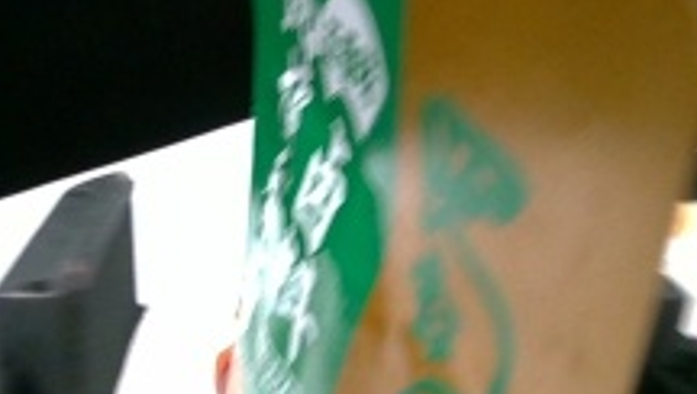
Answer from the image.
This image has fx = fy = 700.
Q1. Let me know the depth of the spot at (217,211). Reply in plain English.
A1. It's about 46.7 cm away.

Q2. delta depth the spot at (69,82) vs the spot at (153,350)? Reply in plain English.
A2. It's 80.7 cm deeper.

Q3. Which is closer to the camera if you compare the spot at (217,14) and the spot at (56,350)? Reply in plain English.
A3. The closer one is the spot at (56,350).

